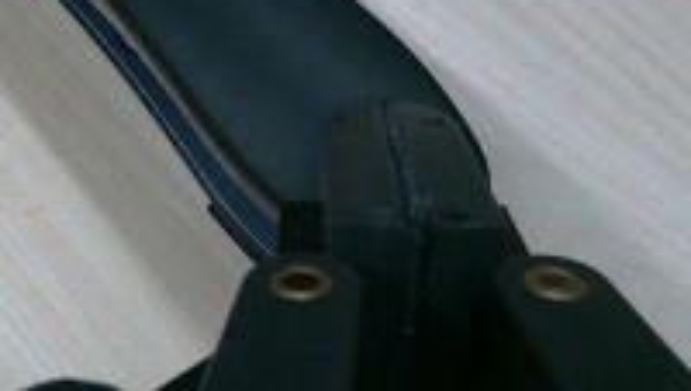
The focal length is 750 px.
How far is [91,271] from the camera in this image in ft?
0.640

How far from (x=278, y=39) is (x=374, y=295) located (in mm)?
76

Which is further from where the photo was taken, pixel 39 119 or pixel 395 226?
pixel 39 119

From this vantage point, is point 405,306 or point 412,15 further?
point 412,15

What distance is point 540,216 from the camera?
0.191 meters

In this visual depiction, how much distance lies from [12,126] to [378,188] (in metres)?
0.156

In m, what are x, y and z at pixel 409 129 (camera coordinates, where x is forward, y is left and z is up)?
(0.106, -0.009, 0.009)

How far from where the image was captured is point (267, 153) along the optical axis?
13.5 centimetres

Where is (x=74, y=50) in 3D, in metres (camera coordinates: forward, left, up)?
(0.212, 0.079, 0.042)

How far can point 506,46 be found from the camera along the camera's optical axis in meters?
0.203

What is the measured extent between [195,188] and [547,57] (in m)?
0.101

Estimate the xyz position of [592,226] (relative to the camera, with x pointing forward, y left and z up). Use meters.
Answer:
(0.190, -0.061, -0.007)

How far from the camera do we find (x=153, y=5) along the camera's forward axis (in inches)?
6.12

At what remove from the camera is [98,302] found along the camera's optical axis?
0.193 meters

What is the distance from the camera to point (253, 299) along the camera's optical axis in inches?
2.81

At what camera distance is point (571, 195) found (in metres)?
0.192

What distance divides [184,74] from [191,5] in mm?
15

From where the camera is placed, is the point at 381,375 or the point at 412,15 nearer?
the point at 381,375

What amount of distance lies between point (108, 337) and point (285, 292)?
0.132 meters

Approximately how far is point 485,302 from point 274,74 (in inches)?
2.96

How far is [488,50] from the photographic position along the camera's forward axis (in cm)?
20.4
